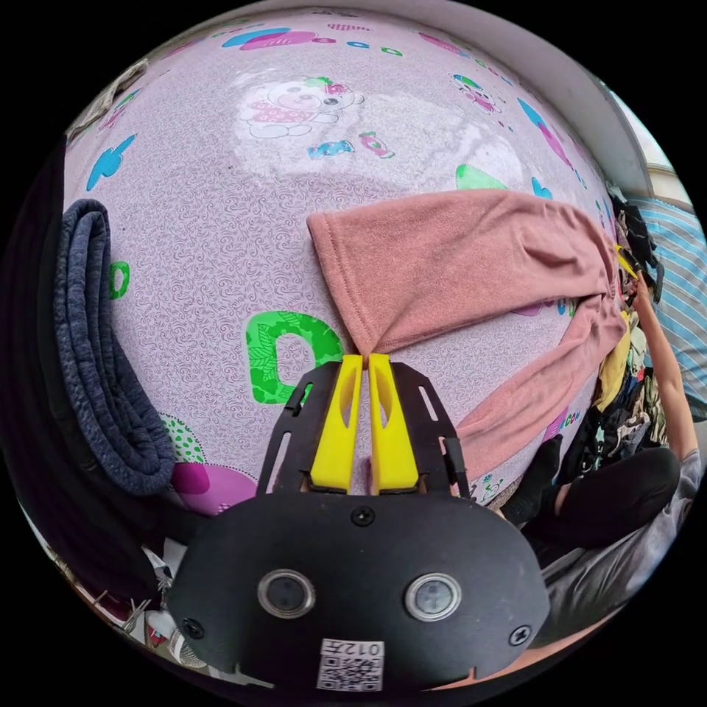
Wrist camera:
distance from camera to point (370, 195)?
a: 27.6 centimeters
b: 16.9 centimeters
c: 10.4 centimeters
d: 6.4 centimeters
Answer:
b: 16.9 centimeters
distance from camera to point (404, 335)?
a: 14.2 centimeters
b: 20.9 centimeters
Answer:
b: 20.9 centimeters
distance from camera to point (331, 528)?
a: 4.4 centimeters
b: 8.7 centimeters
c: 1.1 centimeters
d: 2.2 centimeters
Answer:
a: 4.4 centimeters
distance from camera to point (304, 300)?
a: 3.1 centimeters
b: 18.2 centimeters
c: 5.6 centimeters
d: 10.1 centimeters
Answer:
b: 18.2 centimeters
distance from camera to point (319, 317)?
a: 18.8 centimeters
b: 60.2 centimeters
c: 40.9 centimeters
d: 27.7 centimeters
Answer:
a: 18.8 centimeters
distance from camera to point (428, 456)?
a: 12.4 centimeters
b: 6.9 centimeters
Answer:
b: 6.9 centimeters
